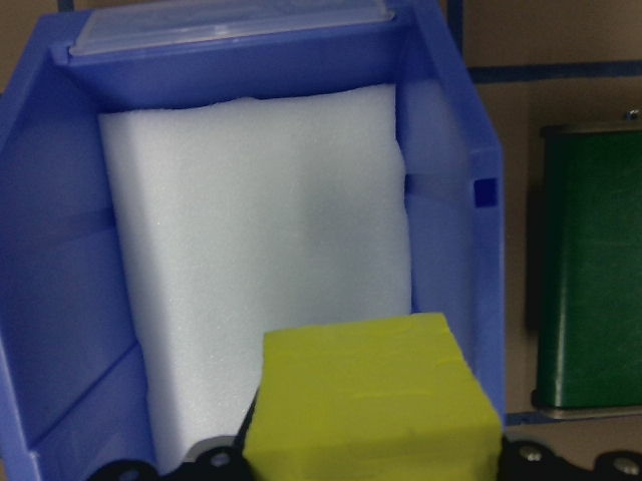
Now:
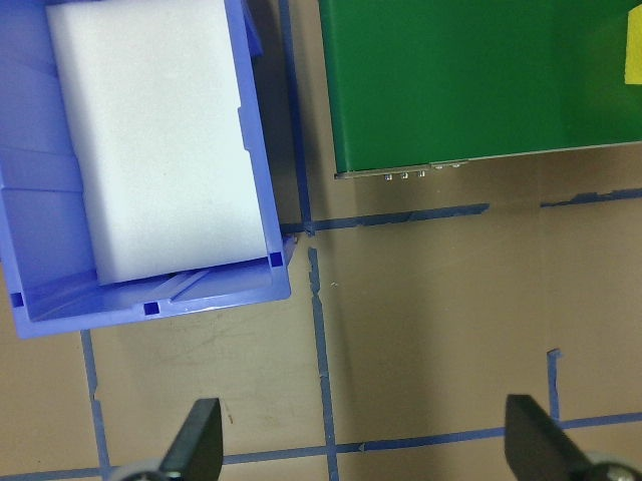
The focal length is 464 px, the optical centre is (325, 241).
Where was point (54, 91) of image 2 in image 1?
[109, 253]
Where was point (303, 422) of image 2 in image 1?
out of view
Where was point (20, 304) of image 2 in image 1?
out of view
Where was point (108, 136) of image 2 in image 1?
[189, 316]
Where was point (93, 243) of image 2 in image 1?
[159, 466]
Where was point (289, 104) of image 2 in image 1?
hidden
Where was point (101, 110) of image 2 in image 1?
[180, 278]
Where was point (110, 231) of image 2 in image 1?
[185, 452]
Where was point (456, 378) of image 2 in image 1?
out of view
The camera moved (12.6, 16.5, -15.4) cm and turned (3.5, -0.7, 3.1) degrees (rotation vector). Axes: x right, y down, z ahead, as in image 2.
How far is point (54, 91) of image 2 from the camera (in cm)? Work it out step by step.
In image 1: (109, 253)
Lens distortion: small
Without the rotation = (109, 253) rotated by (-3.5, 0.7, -3.1) degrees = (117, 293)
Disparity in y = 293 - 91 = 202 px
Pixels from centre = 293 - 241 = 52 px
Depth = (focal length · move down - pixels from centre · move ahead) / disparity = (464 · 16.5 - 52 · (-15.4)) / 202 = (7656 - (-800.8)) / 202 = 8456.8 / 202 = 41.9 cm
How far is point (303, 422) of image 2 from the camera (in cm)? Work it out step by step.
In image 1: out of view, so can't triangulate
Depth by eye ≈ 49.5 cm
